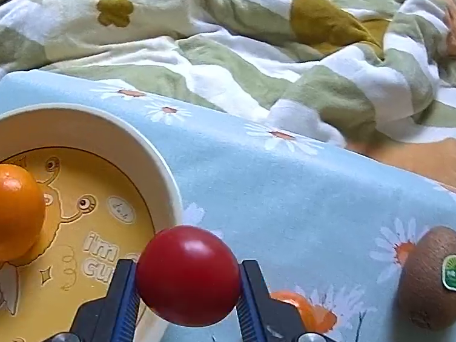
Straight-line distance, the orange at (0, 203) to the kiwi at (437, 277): 24.5 cm.
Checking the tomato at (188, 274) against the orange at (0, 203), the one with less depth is the tomato.
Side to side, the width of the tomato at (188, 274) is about 3.1 cm.
